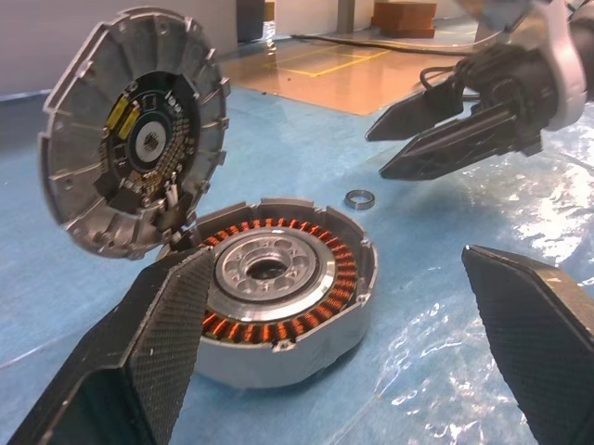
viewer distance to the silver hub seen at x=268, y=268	168 mm
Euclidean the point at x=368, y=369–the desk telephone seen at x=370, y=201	not found
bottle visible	false
